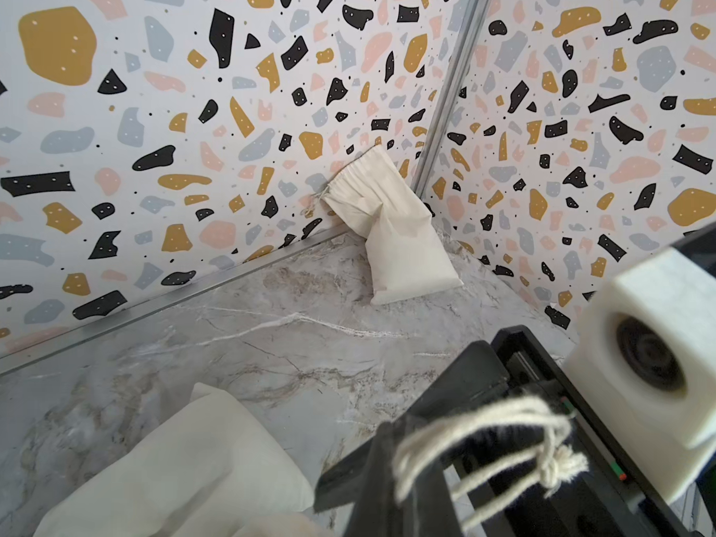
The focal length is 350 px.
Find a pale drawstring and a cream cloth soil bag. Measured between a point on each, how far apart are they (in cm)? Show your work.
Pale drawstring: at (423, 447), depth ≈ 7.7 cm
Cream cloth soil bag: at (367, 194), depth ≈ 69.4 cm
Gap in the image plane ≈ 15.0 cm
Depth gap = 69.4 - 7.7 = 61.7 cm
Total distance = sqrt(gap in the image plane^2 + depth gap^2) = sqrt(15.0^2 + 61.7^2) = 63.5 cm
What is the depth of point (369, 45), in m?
0.569
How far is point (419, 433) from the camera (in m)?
0.083
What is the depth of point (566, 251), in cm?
73.8
